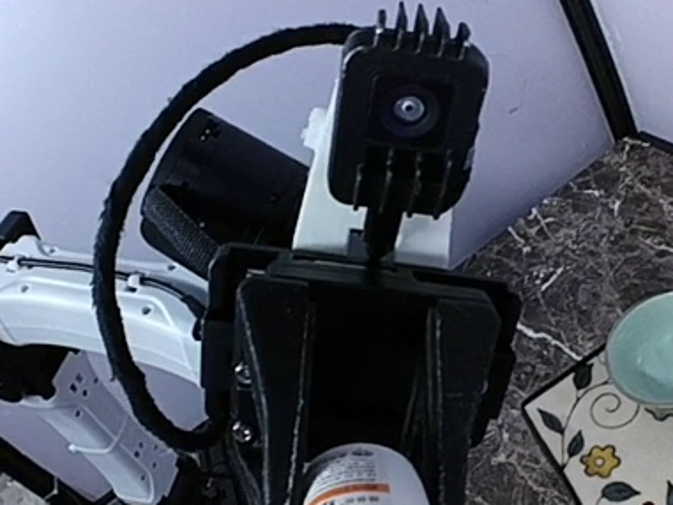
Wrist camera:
For this image, determine the depth of the spot at pixel x=170, y=34. Give it in centimetres. -> Somewhere near 63.0 centimetres.
need distance the spot at pixel x=663, y=371 to the spot at pixel x=170, y=39
Give it in centimetres. -> 60.4 centimetres
Depth check: which is nearer the camera, the spot at pixel x=564, y=45 or the spot at pixel x=324, y=198? -> Closer: the spot at pixel x=324, y=198
Work out whether the spot at pixel x=663, y=371 or the spot at pixel x=170, y=39 is the more distant one. -> The spot at pixel x=170, y=39 is farther.
Camera-to-spot at pixel x=136, y=7 range, in centimetres? -> Roughly 60.7 centimetres from the viewpoint.
Distance from the spot at pixel x=136, y=7 to the spot at pixel x=324, y=198, in centimetres? -> 52.8 centimetres
